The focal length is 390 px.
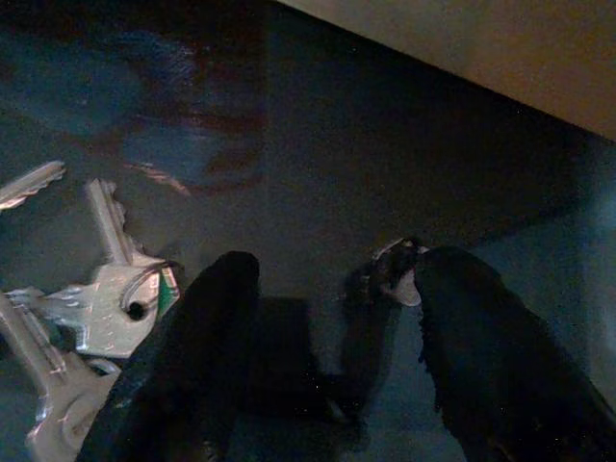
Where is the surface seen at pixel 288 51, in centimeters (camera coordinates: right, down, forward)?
(-0.7, -6.3, 13.8)

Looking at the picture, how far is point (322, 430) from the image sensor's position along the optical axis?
0.383 ft

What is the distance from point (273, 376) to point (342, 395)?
0.072 feet

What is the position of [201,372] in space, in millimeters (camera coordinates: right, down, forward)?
(-17, 24, 64)

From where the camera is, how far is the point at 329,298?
4.87 inches

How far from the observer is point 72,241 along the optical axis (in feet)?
0.38

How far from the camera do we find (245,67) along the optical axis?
0.14 m

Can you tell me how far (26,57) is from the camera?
128mm

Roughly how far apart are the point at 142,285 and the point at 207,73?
2.93 inches

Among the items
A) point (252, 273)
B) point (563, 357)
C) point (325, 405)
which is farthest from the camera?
point (325, 405)

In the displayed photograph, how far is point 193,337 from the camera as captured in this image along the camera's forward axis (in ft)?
0.22

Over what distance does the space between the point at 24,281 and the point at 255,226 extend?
69mm

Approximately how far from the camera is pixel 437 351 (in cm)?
8.4

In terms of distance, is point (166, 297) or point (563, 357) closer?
point (563, 357)

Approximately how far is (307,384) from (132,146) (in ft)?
0.31

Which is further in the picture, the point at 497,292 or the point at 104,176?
the point at 104,176

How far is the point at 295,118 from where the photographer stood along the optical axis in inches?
5.29

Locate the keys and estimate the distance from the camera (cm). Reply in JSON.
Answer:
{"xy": [86, 309], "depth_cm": 10.9}
